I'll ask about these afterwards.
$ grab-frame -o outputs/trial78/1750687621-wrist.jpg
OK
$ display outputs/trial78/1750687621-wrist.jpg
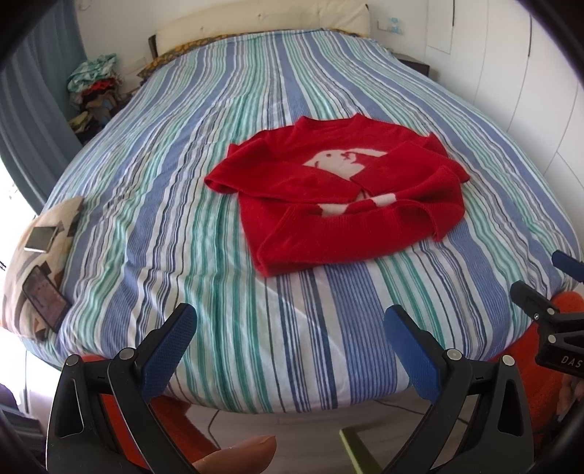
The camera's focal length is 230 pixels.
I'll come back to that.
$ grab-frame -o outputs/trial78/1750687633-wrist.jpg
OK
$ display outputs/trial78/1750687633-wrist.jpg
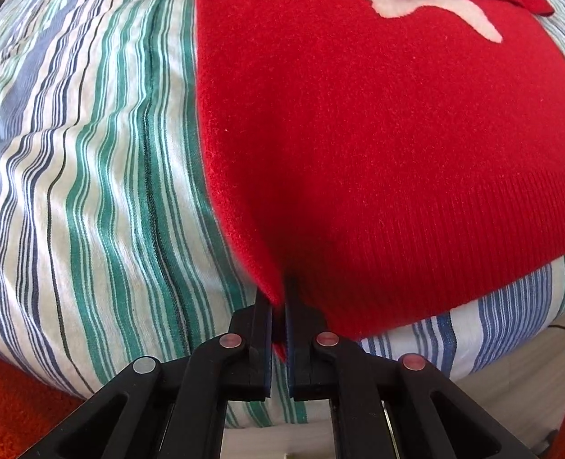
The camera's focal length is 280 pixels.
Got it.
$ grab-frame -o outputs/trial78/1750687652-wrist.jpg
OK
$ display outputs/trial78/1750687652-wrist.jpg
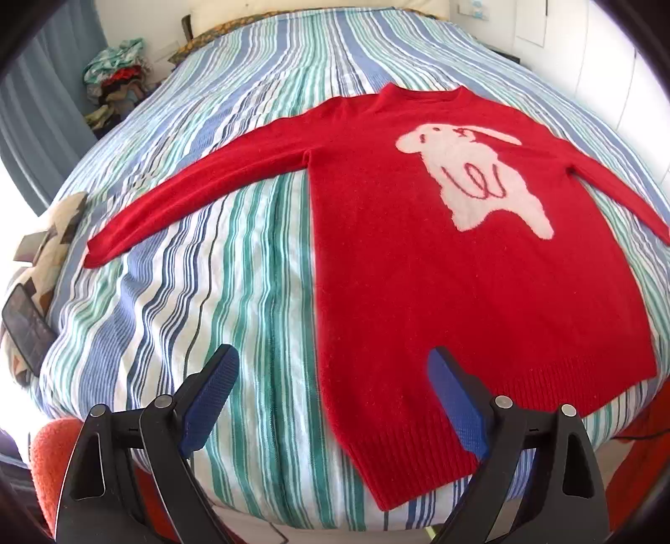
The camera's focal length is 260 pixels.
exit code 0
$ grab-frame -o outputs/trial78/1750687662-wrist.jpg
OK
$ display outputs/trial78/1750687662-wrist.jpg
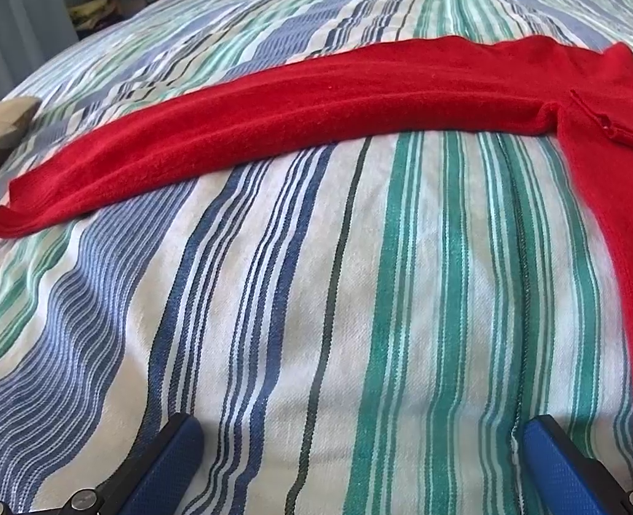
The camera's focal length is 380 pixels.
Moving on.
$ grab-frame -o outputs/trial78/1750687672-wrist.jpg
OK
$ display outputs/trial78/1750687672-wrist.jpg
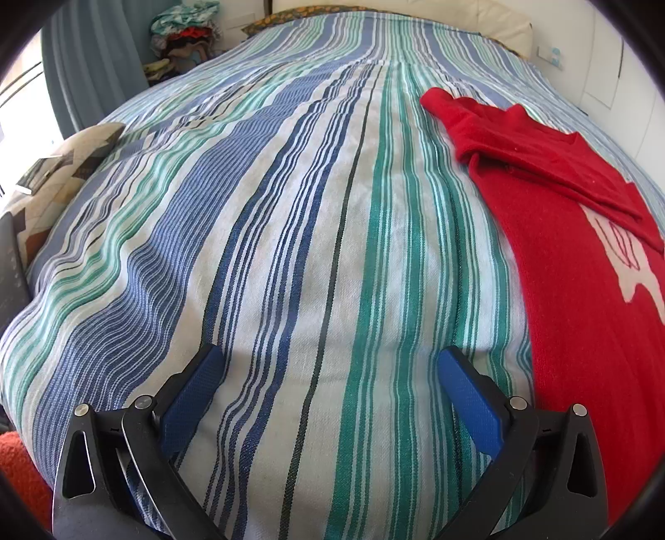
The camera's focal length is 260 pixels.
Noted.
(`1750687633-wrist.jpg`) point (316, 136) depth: 11 cm
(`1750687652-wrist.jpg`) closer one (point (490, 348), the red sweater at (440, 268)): Point (490, 348)
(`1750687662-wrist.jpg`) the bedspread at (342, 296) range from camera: 11 cm
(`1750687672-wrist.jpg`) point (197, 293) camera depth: 11 cm
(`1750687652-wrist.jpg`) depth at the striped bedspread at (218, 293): 19 cm
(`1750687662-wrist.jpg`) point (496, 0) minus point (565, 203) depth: 29 cm
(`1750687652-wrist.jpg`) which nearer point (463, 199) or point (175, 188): Point (463, 199)
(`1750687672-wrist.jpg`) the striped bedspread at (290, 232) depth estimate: 13 cm
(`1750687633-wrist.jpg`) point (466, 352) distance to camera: 9 cm
